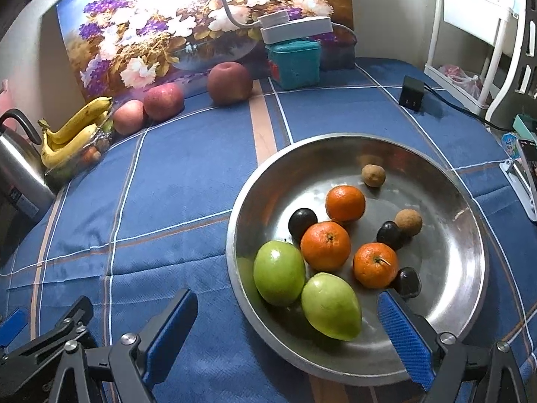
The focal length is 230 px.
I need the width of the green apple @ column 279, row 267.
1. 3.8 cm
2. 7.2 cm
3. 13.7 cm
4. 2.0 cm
1.
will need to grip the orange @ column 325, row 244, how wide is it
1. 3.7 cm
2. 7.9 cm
1.
